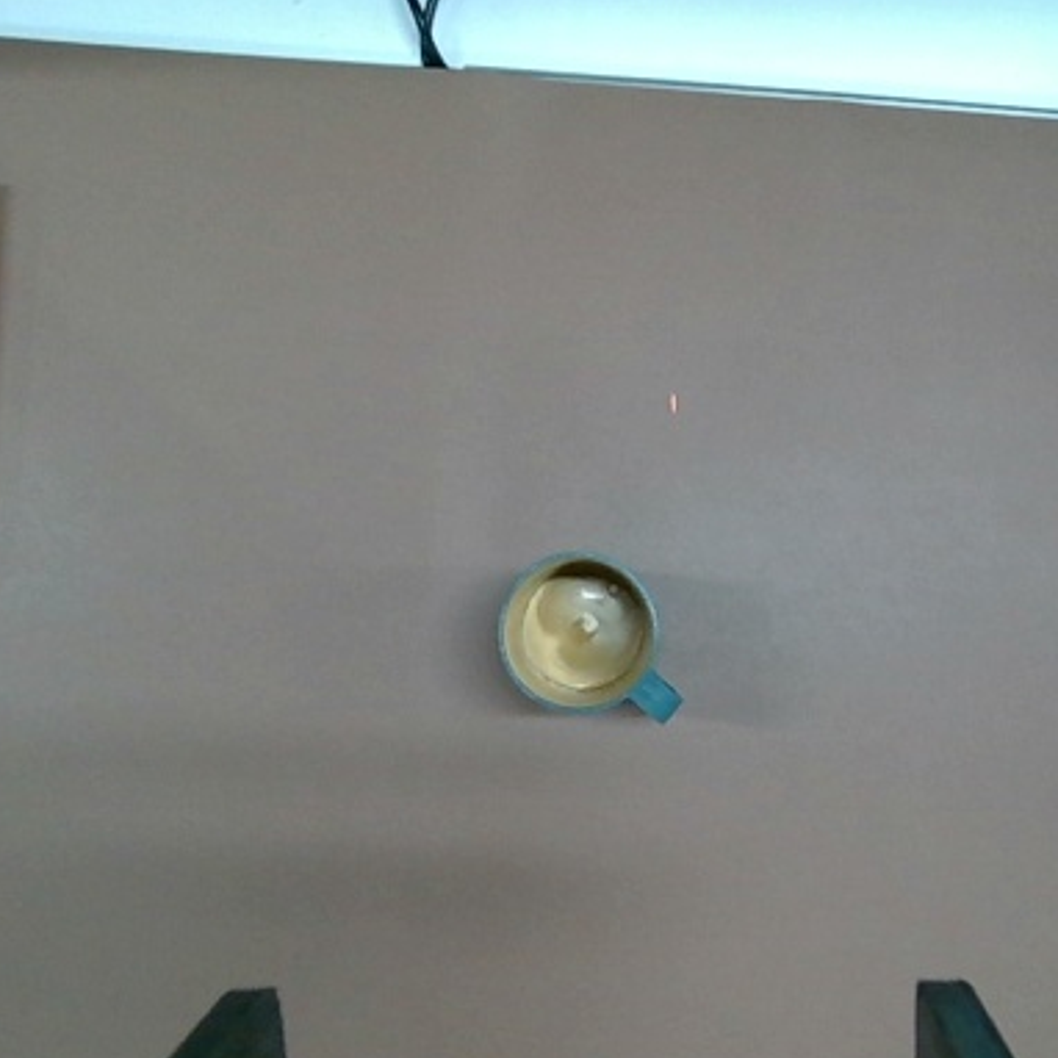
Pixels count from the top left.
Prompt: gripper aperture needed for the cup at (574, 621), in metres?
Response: Maybe 0.092 m.

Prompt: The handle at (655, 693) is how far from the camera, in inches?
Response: 24.5 in from the camera.

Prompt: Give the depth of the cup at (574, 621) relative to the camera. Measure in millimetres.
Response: 636 mm.

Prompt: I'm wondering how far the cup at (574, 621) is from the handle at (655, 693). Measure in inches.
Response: Straight line: 2.6 in.

